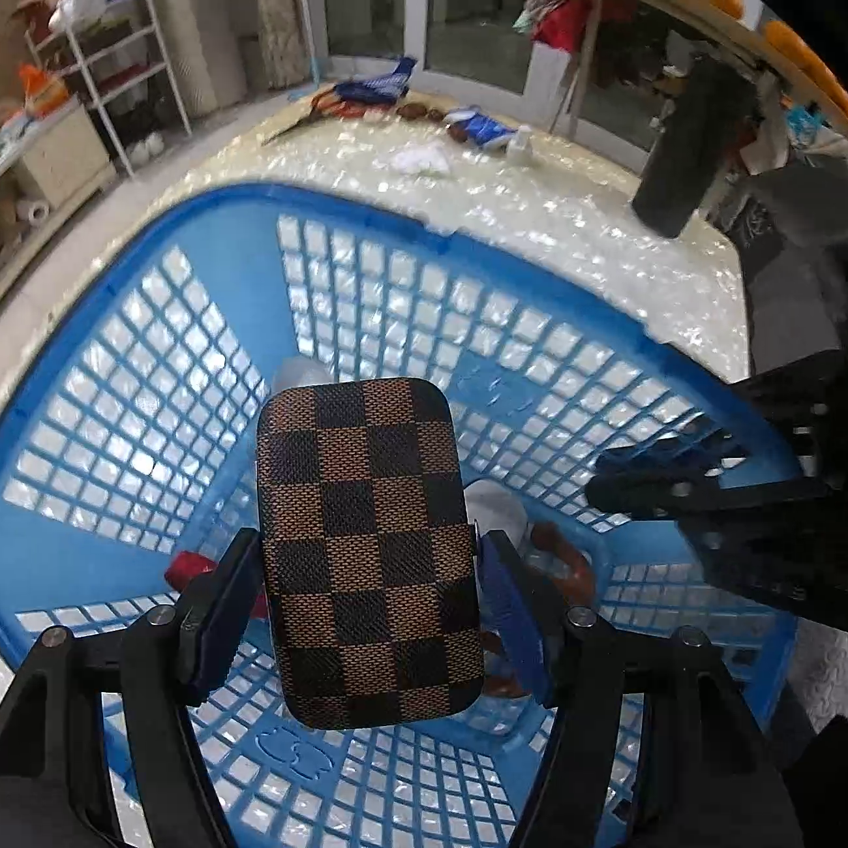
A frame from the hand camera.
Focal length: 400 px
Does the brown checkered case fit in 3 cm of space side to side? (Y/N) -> N
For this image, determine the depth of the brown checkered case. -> I'd estimate 10.9 cm.
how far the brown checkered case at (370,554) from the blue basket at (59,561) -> Somewhere around 12.4 cm.
